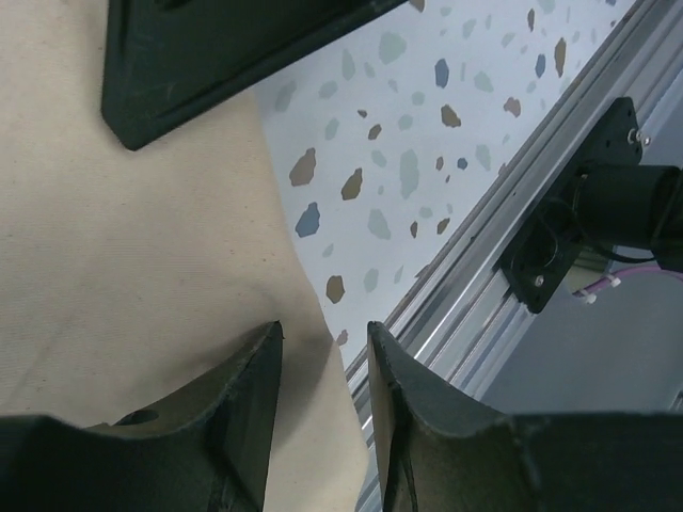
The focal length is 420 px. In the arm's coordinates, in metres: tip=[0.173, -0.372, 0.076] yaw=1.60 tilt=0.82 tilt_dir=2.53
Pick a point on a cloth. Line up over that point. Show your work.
Cloth: pixel (143, 258)
Where the gripper would land: (303, 314)
Gap right in the picture ≈ -0.054 m
Gap up in the picture ≈ 0.028 m
Picture right, in the arm's axes = (cos(yaw), sin(yaw)) = (cos(1.60), sin(1.60)) = (-0.029, 1.000)
Picture up, in the arm's axes = (-sin(yaw), cos(yaw)) = (-1.000, -0.029)
Move = gap right × picture right + gap up × picture up = -0.054 × (-0.029, 1.000) + 0.028 × (-1.000, -0.029) = (-0.026, -0.055) m
Goal = tip + move = (0.173, -0.372) + (-0.026, -0.055) = (0.147, -0.427) m
Length of the move = √((-0.026)² + (-0.055)²) = 0.061 m
Already lined up (within 0.02 m)? 0.061 ≥ 0.02, so no
